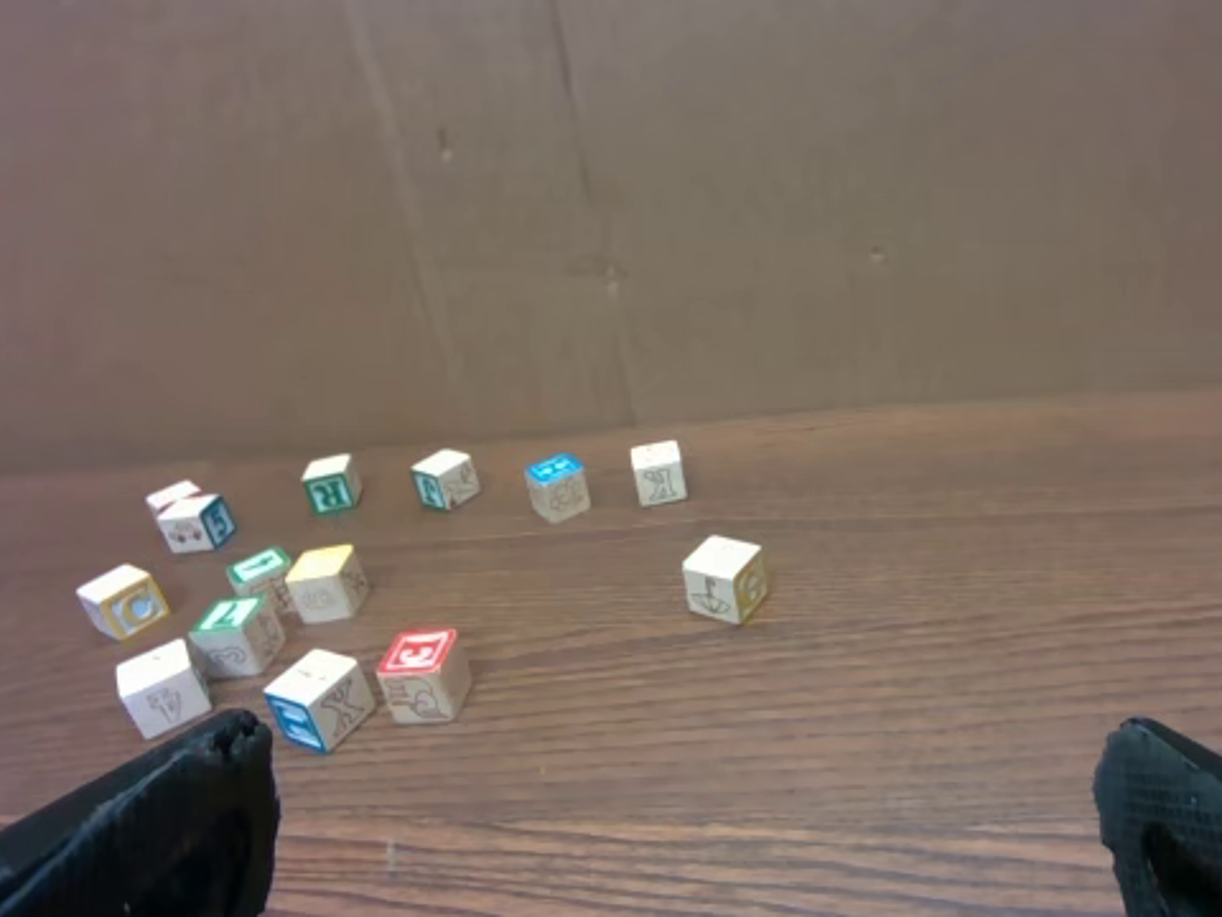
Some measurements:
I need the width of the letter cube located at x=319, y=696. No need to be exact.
Around 0.04 meters
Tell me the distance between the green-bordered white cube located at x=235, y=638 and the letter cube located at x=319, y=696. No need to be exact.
Around 0.09 meters
